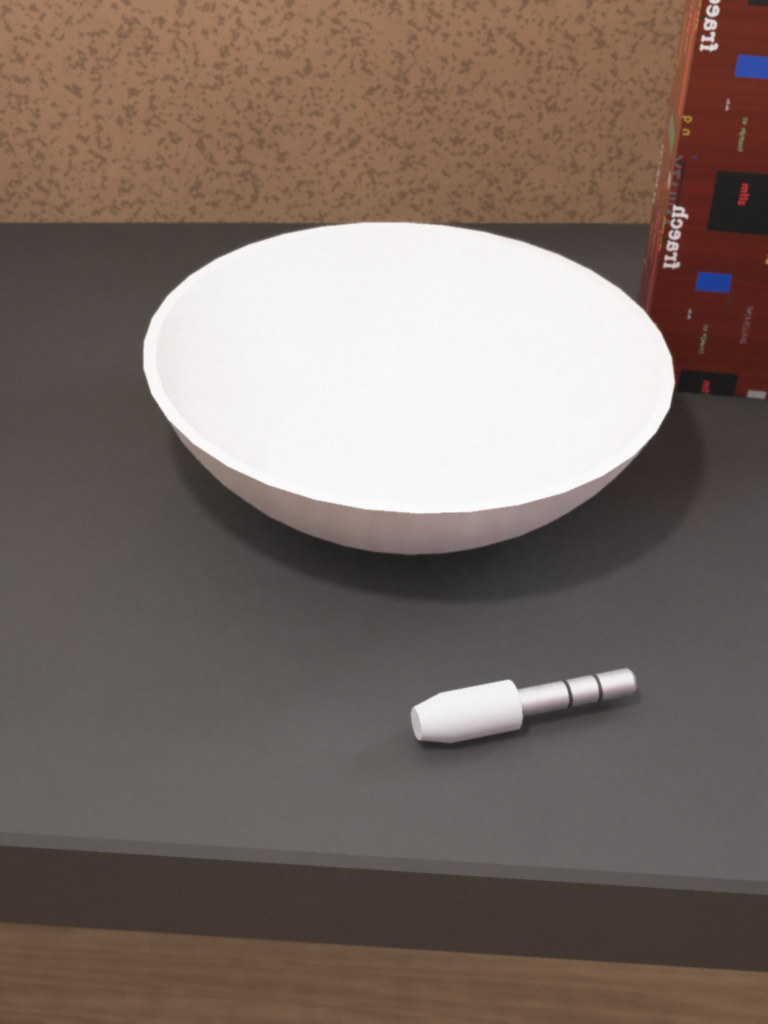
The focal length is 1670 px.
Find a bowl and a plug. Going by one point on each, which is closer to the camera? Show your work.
Bowl: at (407, 382), depth ~ 48.8 cm
Plug: at (510, 705), depth ~ 37.7 cm
Compare the depths: 37.7 < 48.8
Answer: plug
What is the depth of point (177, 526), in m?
0.44
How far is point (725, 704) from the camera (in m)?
0.40
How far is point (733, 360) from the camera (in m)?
0.49
